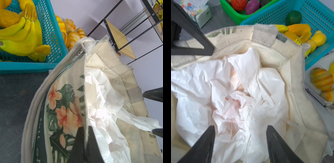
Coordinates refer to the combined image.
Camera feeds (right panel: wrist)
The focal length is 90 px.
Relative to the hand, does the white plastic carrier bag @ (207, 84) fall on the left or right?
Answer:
Going by the photo, left.
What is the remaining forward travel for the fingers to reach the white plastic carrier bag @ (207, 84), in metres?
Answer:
0.07 m forward.
